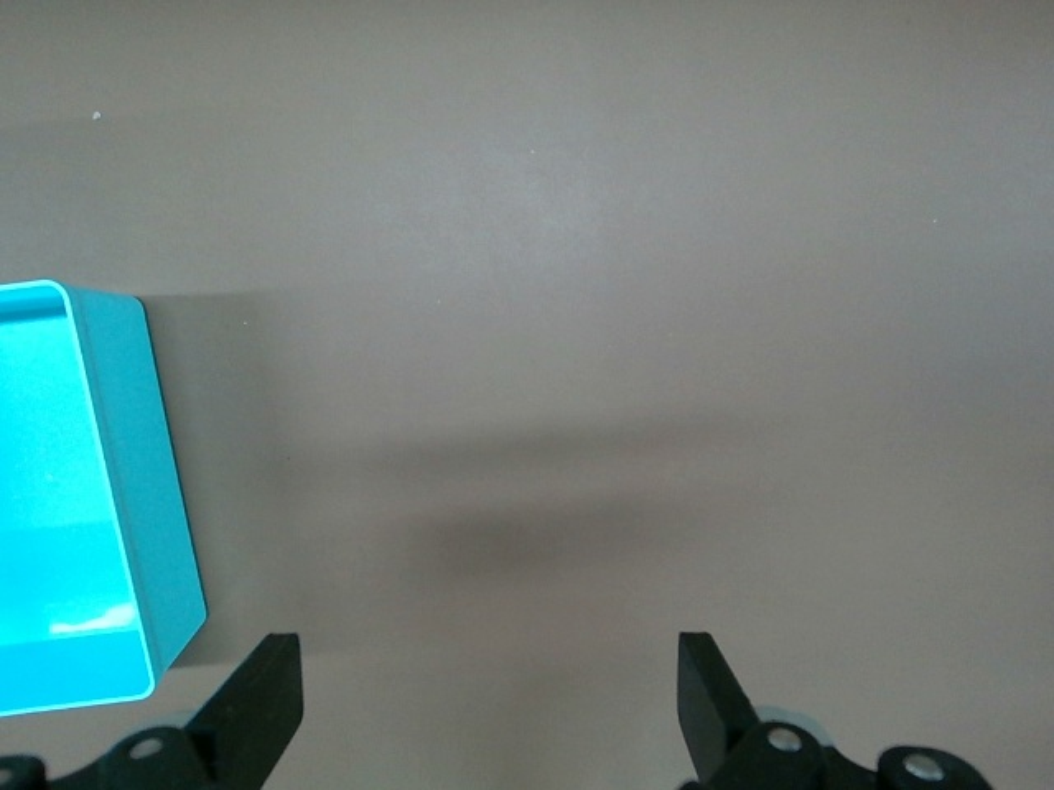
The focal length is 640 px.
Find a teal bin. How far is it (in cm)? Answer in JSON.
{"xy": [101, 585], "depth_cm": 57.6}
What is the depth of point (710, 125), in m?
0.518
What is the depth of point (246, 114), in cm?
51.6
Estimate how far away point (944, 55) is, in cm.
50.9
